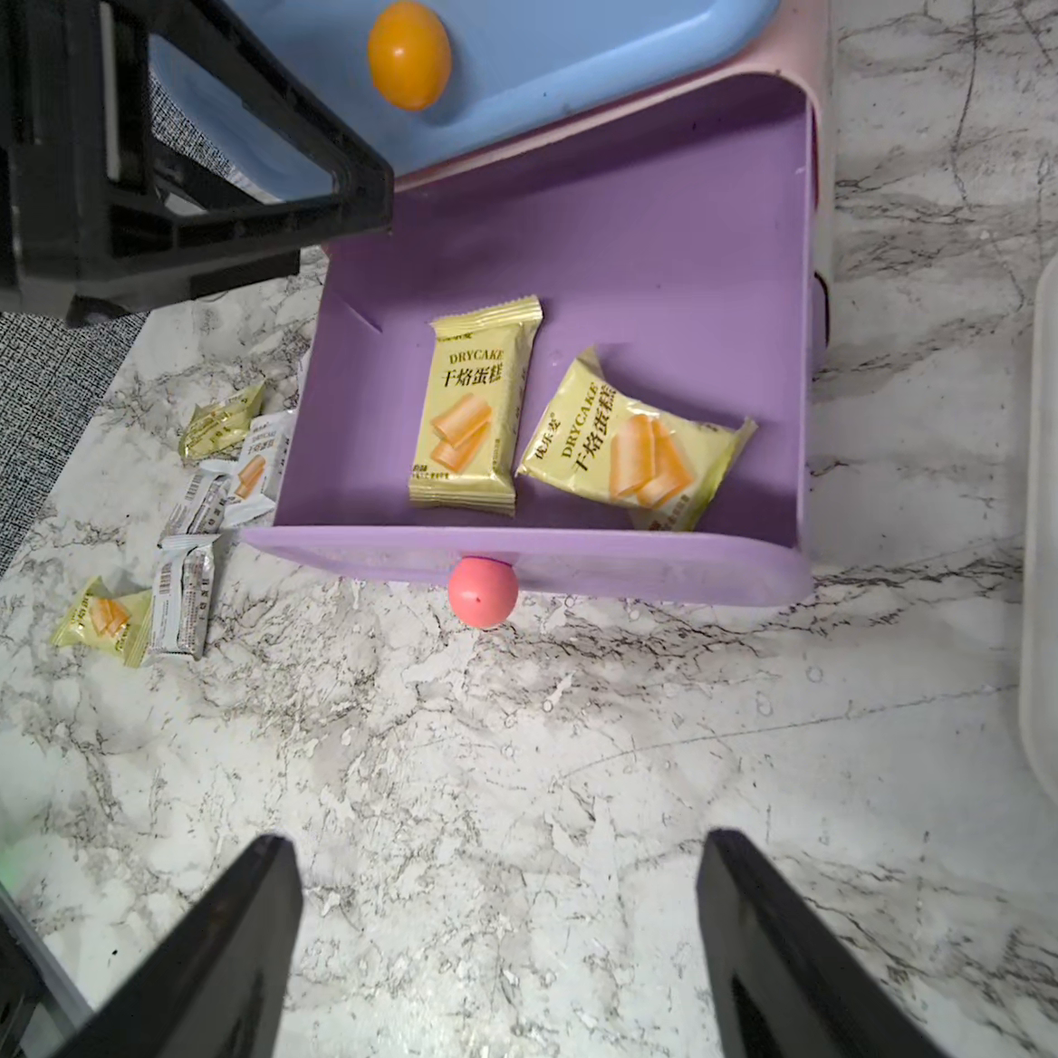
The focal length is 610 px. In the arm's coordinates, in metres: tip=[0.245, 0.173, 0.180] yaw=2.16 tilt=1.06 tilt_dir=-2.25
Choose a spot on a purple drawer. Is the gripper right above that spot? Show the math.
Purple drawer: pixel (589, 245)
Spot straight below the gripper: (709, 892)
Gap right in the image ≈ 0.006 m, ignoring height (the point only appears left of the landing spot because of the viewpoint)
Gap up in the image ≈ 0.220 m
Image right, in the arm's axes = (cos(yaw), sin(yaw)) = (cos(2.16), sin(2.16)) = (-0.556, 0.831)
Image up, in the arm's axes = (-sin(yaw), cos(yaw)) = (-0.831, -0.556)
Move = gap right * image right + gap up * image up = 0.006 * (-0.556, 0.831) + 0.220 * (-0.831, -0.556) = (-0.186, -0.117) m
Target = tip + move = (0.245, 0.173) + (-0.186, -0.117) = (0.059, 0.056) m
Length of the move = sqrt((-0.186)^2 + (-0.117)^2) = 0.220 m
Lined up (within 0.02 m)? 0.220 >= 0.02, so no
